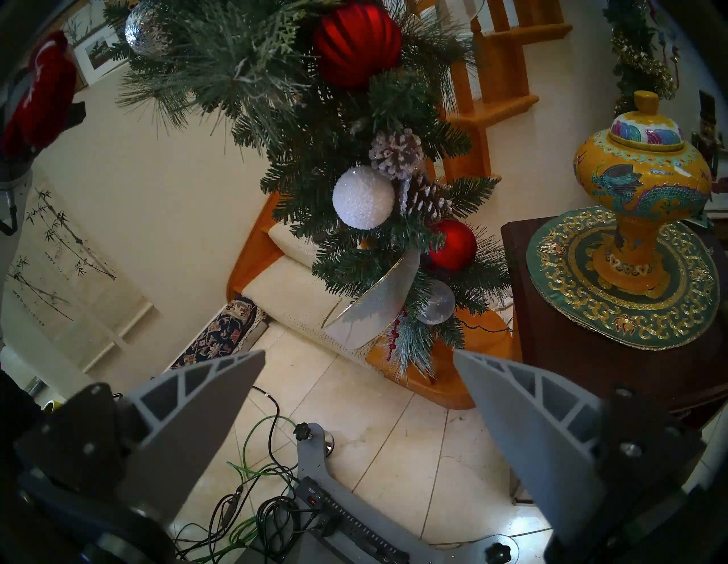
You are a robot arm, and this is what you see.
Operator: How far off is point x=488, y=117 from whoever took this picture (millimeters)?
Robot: Depth: 710 millimeters.
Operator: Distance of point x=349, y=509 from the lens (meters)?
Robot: I'd estimate 0.694 meters.
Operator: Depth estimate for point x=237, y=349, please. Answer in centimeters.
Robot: 144.8 centimeters or so.
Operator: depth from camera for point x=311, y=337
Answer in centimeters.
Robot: Estimated at 129.3 centimeters.
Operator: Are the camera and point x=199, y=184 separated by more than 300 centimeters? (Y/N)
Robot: N.
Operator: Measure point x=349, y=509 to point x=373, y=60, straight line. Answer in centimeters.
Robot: Straight line: 95.5 centimeters.
